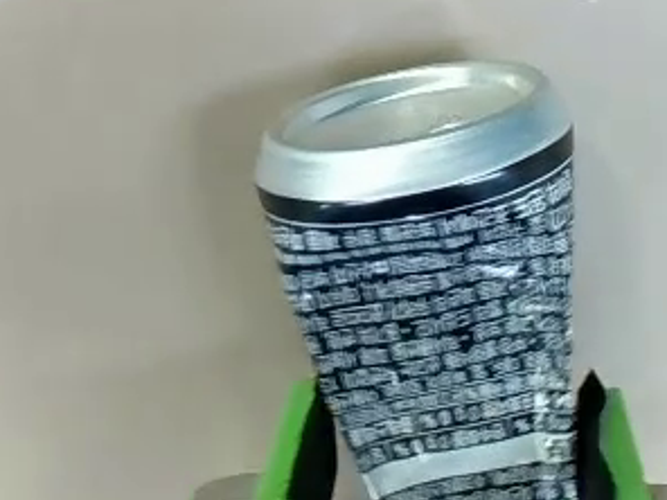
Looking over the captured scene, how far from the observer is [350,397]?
128 mm

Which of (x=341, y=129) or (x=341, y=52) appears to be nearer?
(x=341, y=129)

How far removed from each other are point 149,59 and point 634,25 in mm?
95

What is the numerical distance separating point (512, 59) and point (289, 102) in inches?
1.73

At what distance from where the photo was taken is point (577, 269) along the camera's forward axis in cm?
17.1

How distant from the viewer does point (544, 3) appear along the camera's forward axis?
0.150 metres

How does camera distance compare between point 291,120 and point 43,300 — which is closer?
point 291,120

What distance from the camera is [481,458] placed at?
131 millimetres

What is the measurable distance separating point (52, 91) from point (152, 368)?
0.061 m

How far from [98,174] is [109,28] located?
0.093 ft

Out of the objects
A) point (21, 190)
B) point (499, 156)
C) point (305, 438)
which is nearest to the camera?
point (499, 156)

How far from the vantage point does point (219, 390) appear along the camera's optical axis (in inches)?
6.86

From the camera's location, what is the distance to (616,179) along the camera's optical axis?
164mm

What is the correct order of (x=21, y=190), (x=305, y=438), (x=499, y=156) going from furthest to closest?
1. (x=21, y=190)
2. (x=305, y=438)
3. (x=499, y=156)

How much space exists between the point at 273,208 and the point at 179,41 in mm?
49

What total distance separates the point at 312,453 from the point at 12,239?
0.247 feet

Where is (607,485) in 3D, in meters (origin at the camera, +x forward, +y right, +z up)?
(0.120, 0.043, -0.037)

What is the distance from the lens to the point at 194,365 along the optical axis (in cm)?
17.1

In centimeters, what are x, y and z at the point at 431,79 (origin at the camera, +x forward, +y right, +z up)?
(12.2, 1.5, 2.6)

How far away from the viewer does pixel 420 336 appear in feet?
0.396

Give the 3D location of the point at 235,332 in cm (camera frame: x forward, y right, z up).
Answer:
(16.9, -2.0, -1.7)

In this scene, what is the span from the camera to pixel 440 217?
110 millimetres

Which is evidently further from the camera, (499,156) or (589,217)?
(589,217)
